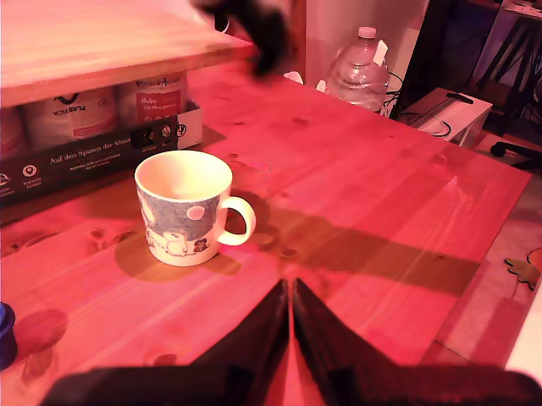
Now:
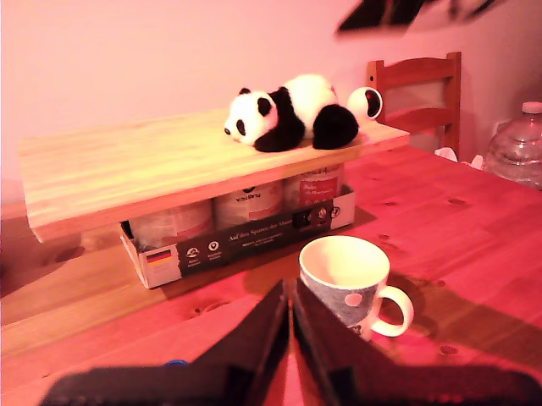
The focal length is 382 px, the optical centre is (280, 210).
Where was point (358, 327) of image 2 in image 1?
[204, 241]
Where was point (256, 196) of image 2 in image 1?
[79, 109]
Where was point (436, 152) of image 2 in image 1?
[285, 75]
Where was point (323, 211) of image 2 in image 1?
[166, 128]
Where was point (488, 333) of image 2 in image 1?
[322, 234]
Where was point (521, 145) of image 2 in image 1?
[356, 69]
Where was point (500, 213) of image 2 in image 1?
[337, 131]
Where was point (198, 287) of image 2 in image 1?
[15, 220]
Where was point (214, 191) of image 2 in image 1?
[15, 98]
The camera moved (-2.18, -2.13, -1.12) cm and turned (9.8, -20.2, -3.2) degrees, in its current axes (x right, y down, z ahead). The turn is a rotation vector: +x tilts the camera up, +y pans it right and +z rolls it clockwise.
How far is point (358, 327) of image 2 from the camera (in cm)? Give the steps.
Same point in image 1: (204, 241)
Lens distortion: small
With the camera's turn undone = (204, 241) rotated by (-9.8, 20.2, 3.2) degrees = (337, 308)
Disparity in x = 337 - 358 = -21 px
Pixels from centre = 337 - 280 = 57 px
Depth = (focal length * move right - pixels from centre * move ahead) / disparity = (382 * (-2.18) - 57 * (-1.12)) / (-21) = (-832.76 - (-63.84)) / (-21) = -768.92 / (-21) = 36.6 cm
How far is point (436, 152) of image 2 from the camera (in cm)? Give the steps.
Same point in image 1: (285, 75)
Lens distortion: small
With the camera's turn undone = (285, 75) rotated by (-9.8, 20.2, 3.2) degrees = (429, 143)
Disparity in y = 143 - 152 = -9 px, too small to triangulate
Depth ≈ 110.9 cm
